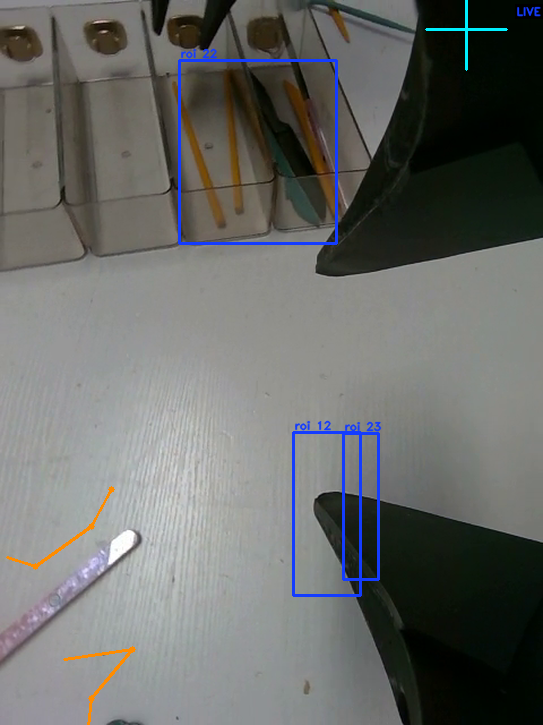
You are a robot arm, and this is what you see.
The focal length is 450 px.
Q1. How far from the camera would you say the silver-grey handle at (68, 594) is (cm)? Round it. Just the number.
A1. 27

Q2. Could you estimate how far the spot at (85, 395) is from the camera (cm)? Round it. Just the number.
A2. 32

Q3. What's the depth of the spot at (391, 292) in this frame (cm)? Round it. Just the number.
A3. 37

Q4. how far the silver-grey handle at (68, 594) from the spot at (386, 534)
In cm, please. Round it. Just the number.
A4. 24

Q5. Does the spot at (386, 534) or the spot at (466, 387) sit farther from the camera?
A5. spot at (466, 387)

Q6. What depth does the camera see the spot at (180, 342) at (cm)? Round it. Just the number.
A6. 34

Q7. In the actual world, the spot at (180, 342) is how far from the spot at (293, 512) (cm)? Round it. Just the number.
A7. 15

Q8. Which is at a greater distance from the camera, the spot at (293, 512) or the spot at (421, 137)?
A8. spot at (293, 512)

